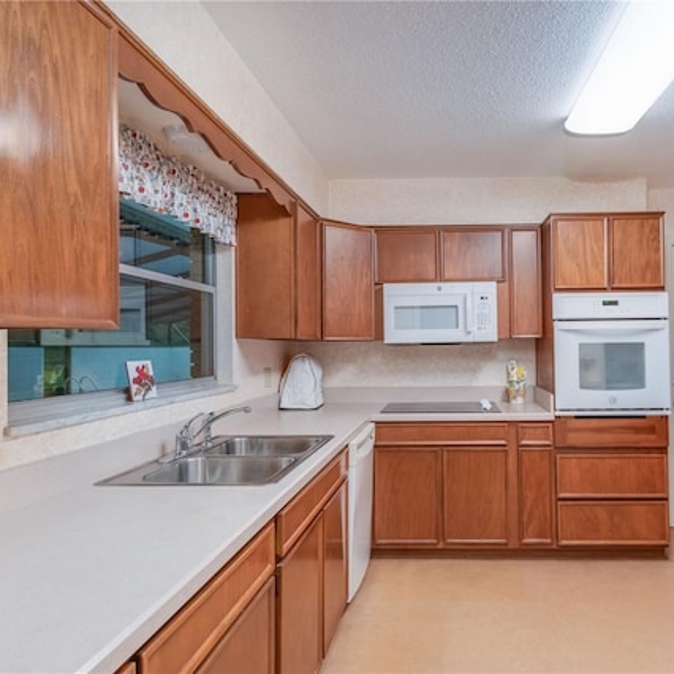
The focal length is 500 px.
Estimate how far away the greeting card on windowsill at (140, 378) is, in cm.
190.8
